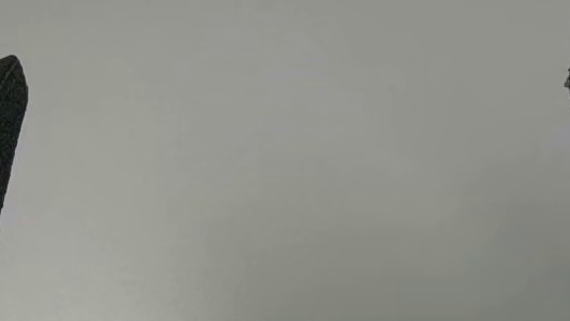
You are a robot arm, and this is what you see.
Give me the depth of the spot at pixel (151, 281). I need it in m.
roughly 0.245 meters
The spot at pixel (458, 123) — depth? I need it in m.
roughly 0.284 meters
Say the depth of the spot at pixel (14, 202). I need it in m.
roughly 0.270 meters
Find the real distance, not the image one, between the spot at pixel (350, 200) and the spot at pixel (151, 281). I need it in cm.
roughly 7.8 centimeters
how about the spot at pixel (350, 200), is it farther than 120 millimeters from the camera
yep
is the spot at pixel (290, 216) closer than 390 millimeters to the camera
yep
